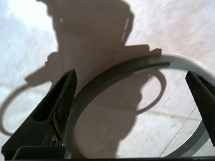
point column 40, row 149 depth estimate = 6.1cm
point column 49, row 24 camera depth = 13.9cm
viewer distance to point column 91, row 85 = 17.4cm
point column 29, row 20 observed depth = 13.5cm
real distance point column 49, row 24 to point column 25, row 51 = 3.6cm
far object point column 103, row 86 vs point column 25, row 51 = point column 103, row 86
